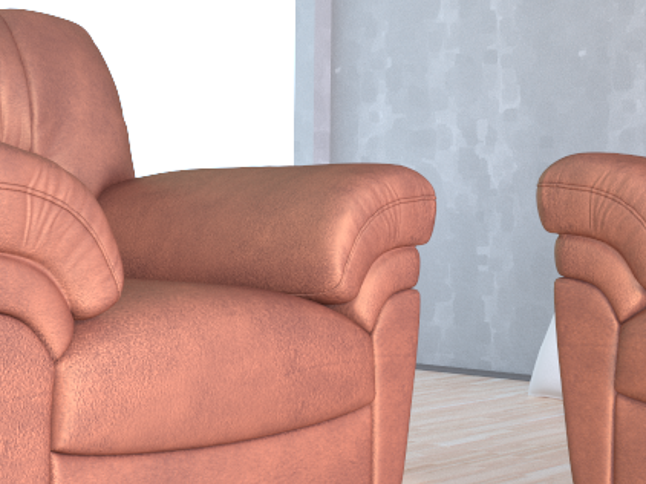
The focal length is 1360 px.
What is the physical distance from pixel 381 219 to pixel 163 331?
0.48m

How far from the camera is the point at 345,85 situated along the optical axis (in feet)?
16.4

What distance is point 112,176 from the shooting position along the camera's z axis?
261 cm

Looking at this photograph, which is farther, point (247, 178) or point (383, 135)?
point (383, 135)

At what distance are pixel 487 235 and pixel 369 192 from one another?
2.45 m

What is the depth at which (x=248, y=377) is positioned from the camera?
1944 mm

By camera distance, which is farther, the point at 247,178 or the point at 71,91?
the point at 71,91

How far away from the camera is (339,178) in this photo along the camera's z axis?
2.20 meters

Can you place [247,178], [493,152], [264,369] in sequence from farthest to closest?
[493,152] → [247,178] → [264,369]

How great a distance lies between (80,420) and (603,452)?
954 mm

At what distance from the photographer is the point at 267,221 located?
2.22 m

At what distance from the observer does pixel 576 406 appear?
230 cm

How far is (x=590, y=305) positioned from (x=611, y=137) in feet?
6.74

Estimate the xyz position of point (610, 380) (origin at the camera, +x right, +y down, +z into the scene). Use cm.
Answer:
(49, 23, 226)

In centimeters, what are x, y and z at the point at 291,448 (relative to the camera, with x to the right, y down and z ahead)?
(-5, 31, 205)

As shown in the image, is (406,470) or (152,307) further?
(406,470)

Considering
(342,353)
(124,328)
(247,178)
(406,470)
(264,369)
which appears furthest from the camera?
(406,470)

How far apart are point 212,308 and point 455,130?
2.84 m

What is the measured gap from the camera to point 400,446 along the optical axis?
2242 millimetres

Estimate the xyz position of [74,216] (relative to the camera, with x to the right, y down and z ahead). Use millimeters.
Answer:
(-309, -31, 1734)

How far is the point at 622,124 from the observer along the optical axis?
4.22 m

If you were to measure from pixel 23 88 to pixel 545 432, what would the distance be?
5.25 feet

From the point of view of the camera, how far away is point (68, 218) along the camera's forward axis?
1726mm
